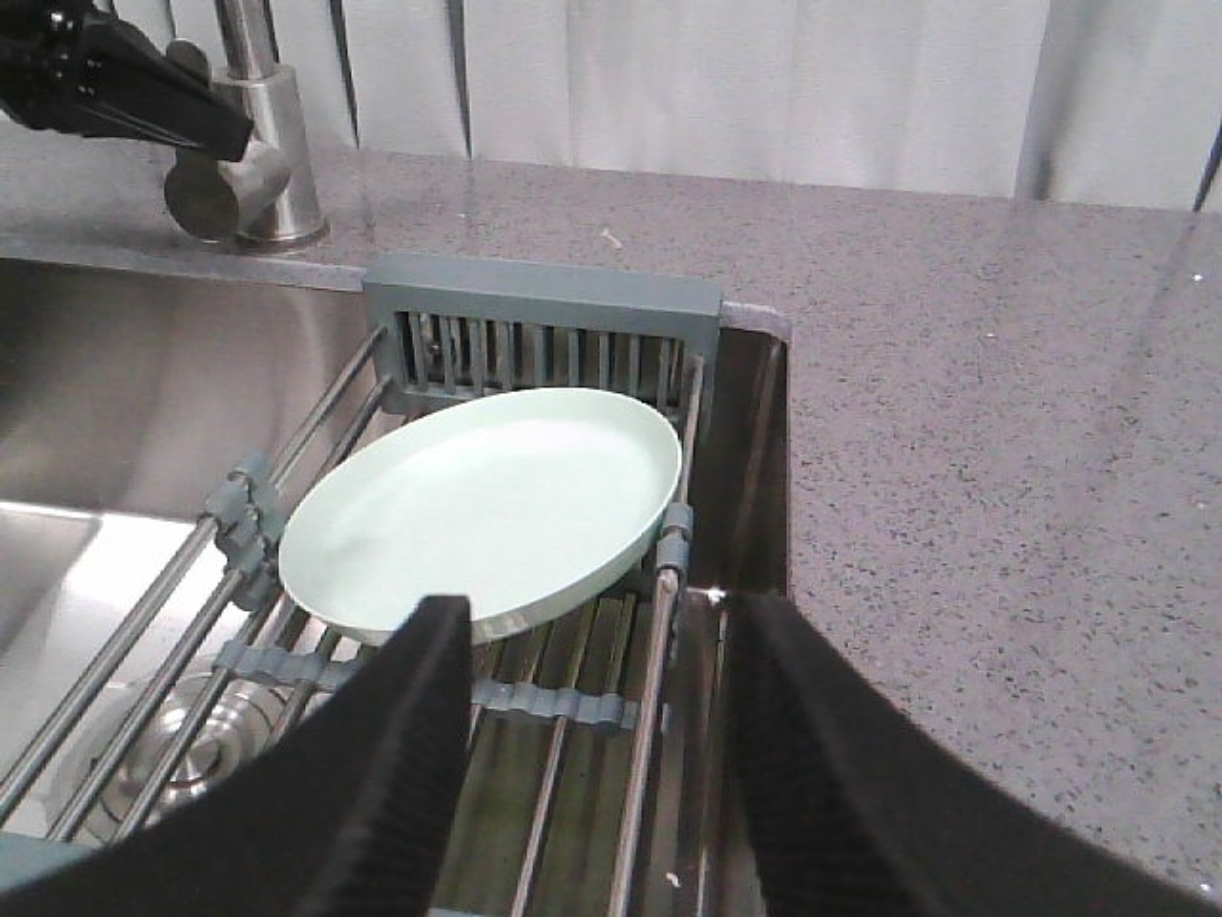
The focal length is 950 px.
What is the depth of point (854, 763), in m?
0.081
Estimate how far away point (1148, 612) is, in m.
0.320
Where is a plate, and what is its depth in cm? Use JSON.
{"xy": [516, 501], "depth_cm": 44.8}
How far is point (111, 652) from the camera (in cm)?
32.3
